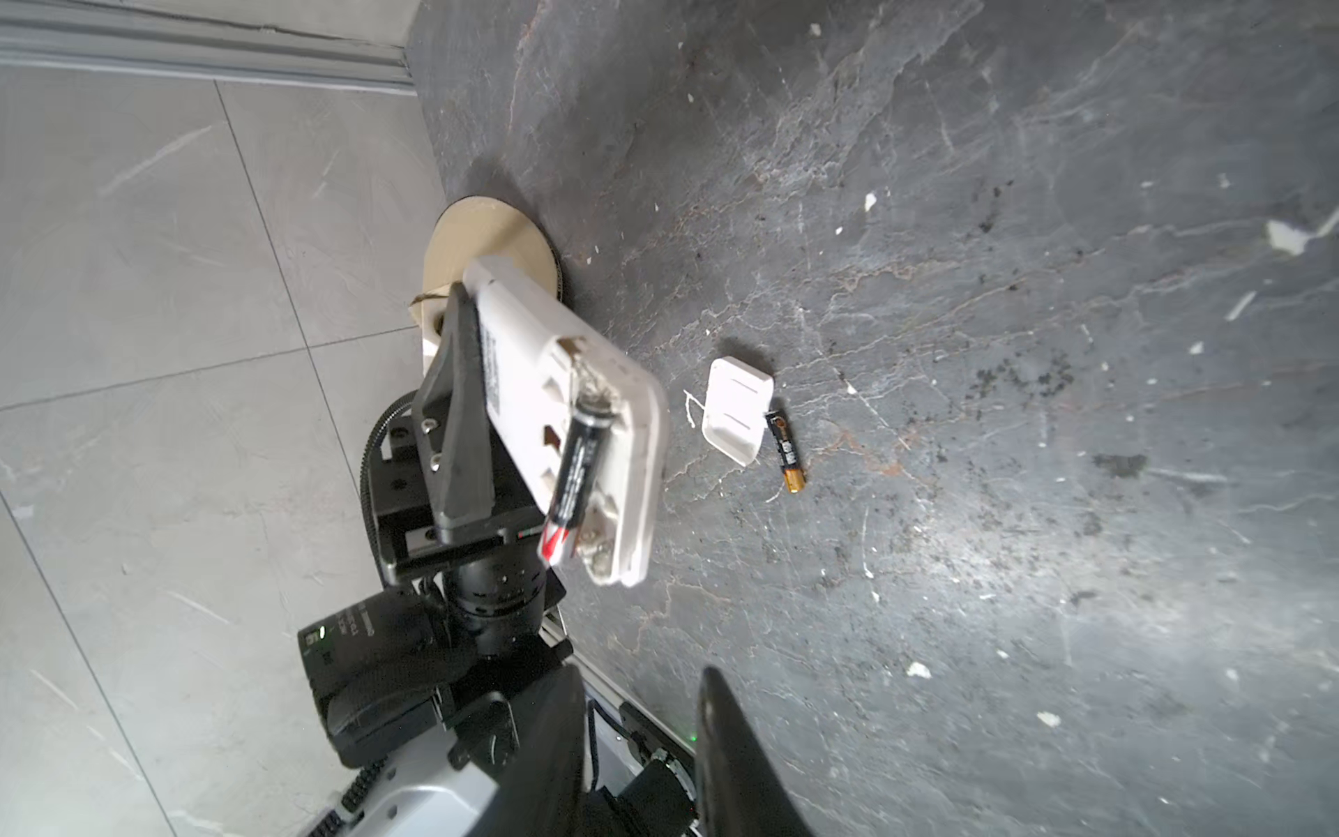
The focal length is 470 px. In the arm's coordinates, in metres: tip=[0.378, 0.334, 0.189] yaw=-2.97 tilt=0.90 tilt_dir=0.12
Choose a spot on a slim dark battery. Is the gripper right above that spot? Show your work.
Slim dark battery: pixel (593, 416)
Where the gripper would land: (965, 434)
Error right in the picture ≈ -0.031 m
Error up in the picture ≈ 0.042 m
Picture right, in the arm's axes = (cos(yaw), sin(yaw)) = (cos(-2.97), sin(-2.97)) = (-0.985, -0.171)
Picture up, in the arm's axes = (-sin(yaw), cos(yaw)) = (0.171, -0.985)
Move = error right × picture right + error up × picture up = -0.031 × (-0.985, -0.171) + 0.042 × (0.171, -0.985) = (0.038, -0.036) m
Target = tip + move = (0.378, 0.334) + (0.038, -0.036) = (0.416, 0.298) m
Length of the move = √(0.038² + (-0.036)²) = 0.052 m
Lined up (within 0.02 m)? 0.052 ≥ 0.02, so no
